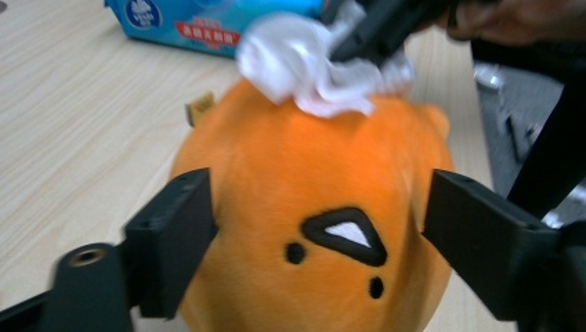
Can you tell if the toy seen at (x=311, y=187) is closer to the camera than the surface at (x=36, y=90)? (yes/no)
yes
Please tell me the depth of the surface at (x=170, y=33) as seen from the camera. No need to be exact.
0.28 m
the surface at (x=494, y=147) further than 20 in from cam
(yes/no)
yes
